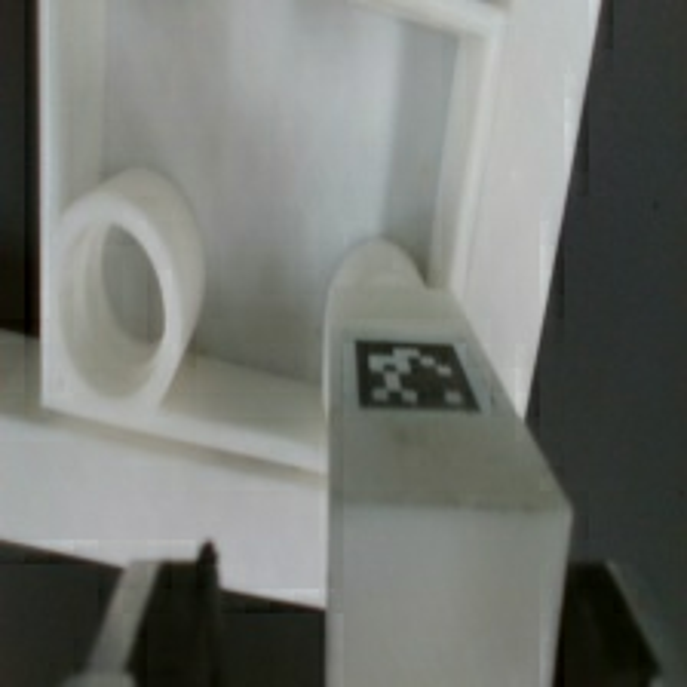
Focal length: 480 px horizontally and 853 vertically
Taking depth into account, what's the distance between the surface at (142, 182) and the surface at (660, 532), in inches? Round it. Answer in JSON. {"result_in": 7}
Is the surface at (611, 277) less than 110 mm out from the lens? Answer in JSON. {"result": false}
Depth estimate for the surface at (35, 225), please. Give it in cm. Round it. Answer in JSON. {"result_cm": 14}
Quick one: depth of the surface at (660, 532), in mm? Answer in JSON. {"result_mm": 172}
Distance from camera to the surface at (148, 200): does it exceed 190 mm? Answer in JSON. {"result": false}
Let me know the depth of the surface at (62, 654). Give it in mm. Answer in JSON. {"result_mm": 166}
